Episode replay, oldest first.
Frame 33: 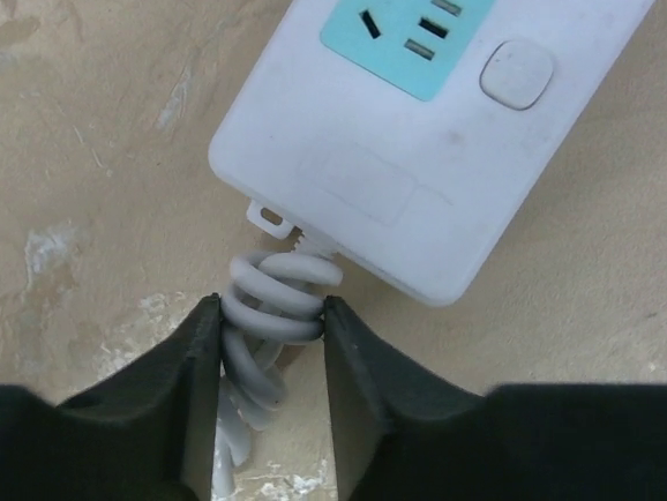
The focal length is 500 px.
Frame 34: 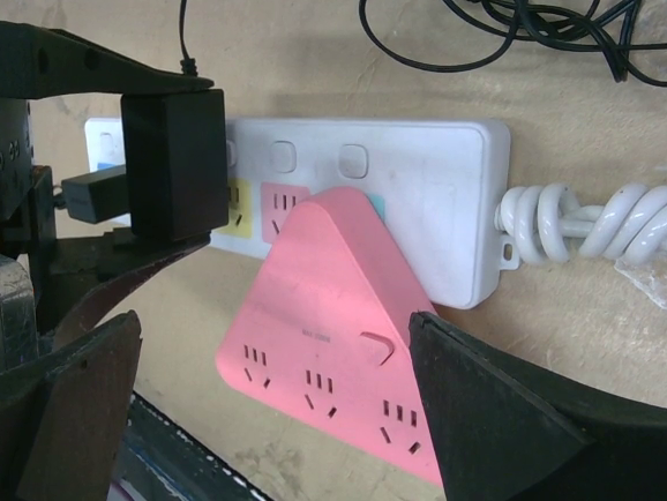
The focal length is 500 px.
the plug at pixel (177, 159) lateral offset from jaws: 4.7 cm to the left
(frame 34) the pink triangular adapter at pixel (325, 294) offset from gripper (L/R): 2.2 cm to the right
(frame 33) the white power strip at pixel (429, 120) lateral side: Right
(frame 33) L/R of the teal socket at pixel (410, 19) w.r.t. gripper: Right
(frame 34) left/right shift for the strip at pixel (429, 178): 6.4 cm to the right
